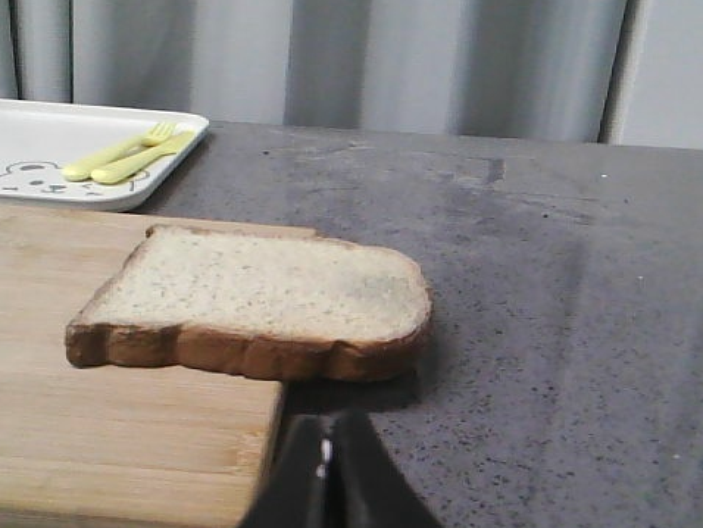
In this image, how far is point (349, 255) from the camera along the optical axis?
346mm

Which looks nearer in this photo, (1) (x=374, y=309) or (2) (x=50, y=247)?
(1) (x=374, y=309)

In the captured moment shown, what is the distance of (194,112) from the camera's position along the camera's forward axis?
2.632ft

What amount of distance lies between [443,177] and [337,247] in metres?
0.278

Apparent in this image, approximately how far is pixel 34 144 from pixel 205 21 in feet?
0.824

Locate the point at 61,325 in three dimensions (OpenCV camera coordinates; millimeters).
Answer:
(-121, 26, 298)

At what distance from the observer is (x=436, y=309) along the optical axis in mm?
375

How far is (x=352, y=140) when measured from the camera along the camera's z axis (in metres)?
0.712

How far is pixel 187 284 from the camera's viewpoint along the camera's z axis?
30.4cm

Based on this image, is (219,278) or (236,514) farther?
(219,278)

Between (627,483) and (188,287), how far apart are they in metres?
0.183

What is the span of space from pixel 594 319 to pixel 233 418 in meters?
0.211

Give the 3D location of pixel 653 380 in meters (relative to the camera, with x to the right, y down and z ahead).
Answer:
(0.133, 0.051, 0.325)

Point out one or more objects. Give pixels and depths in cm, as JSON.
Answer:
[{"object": "bread", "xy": [263, 305], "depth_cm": 29.1}]

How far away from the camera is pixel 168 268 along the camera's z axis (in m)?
0.316

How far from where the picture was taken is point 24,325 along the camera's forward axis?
0.296m

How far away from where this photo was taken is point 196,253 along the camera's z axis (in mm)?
333

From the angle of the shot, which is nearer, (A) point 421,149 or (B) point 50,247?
(B) point 50,247
